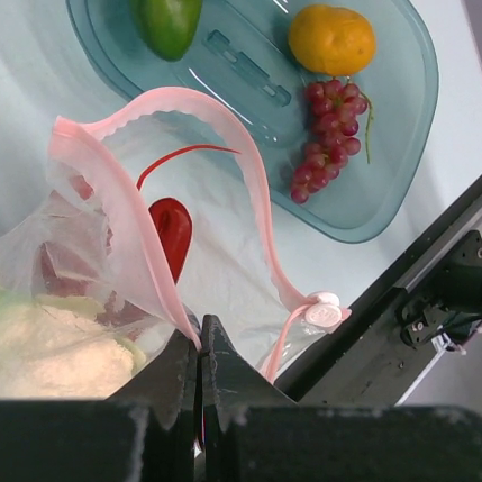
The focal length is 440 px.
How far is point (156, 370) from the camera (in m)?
0.097
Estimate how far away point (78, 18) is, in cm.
28.0
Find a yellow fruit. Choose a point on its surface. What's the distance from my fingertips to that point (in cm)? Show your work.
Where the fingertips would meet: at (199, 325), depth ≈ 14.9 cm
Yellow fruit: at (332, 39), depth ≈ 41.3 cm
Forward = object depth - fingertip depth = 41.3 - 14.9 = 26.4 cm
Right of the fingertips ≈ 12.2 cm
Down from the fingertips ≈ -23.9 cm
Total distance = sqrt(forward^2 + right^2 + down^2) = sqrt(26.4^2 + 12.2^2 + (-23.9)^2) = 37.6 cm
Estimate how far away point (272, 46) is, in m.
0.439
